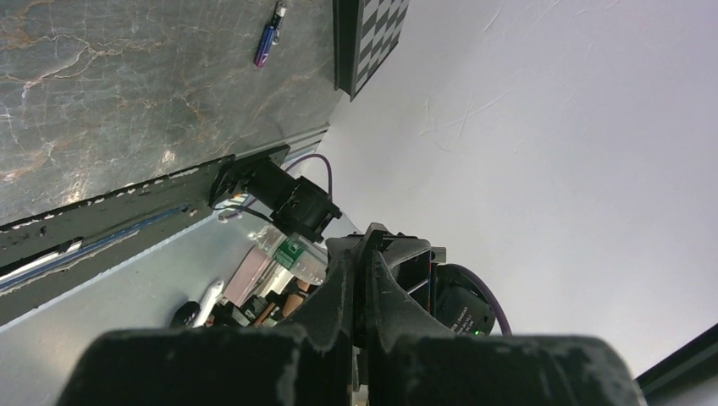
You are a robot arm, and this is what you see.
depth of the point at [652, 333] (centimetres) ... 80.7
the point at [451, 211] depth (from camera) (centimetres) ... 83.4
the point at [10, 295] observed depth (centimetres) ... 29.0
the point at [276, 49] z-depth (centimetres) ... 40.9
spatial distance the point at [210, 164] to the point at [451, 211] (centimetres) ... 54.9
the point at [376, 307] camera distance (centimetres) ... 8.3
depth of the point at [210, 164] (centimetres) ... 45.2
